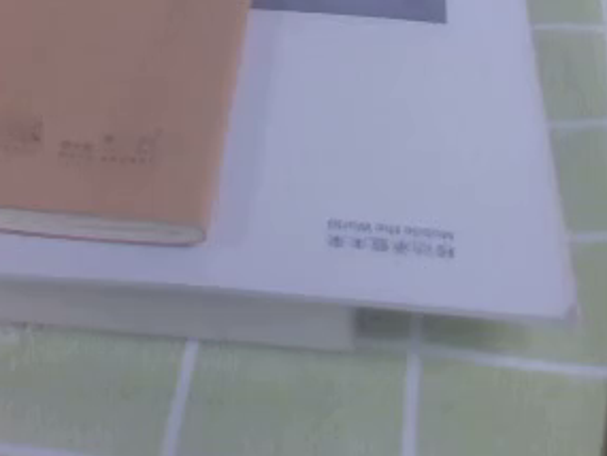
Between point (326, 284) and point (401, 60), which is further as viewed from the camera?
point (401, 60)

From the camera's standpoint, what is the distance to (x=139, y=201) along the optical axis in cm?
27.0

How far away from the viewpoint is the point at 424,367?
277mm

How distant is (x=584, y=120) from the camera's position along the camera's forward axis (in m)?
0.336

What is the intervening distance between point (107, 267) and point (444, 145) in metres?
0.086

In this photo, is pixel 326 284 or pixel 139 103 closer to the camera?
pixel 326 284

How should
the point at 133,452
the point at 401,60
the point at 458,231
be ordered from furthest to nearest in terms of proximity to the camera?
the point at 401,60
the point at 458,231
the point at 133,452

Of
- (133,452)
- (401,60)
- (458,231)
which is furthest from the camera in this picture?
(401,60)

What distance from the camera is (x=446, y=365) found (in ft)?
0.911

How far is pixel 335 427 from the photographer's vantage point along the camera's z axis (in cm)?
26.5

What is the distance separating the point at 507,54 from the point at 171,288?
0.114 metres

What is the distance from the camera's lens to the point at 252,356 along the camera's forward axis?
277 millimetres

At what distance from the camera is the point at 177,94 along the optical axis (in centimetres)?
29.4

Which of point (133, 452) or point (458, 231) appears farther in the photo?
point (458, 231)

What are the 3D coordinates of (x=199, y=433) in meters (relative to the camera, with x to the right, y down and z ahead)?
(-0.021, 0.042, 0.262)

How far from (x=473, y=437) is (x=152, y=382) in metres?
0.067

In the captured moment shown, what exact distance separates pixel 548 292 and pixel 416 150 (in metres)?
0.049

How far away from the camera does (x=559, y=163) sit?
0.324 meters

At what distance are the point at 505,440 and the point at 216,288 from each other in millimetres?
66

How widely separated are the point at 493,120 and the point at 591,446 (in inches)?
3.25

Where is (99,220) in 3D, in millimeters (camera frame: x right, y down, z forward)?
(-43, -2, 267)

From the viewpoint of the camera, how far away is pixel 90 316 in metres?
0.278

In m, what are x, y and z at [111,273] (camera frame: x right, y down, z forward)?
(-0.040, 0.010, 0.265)
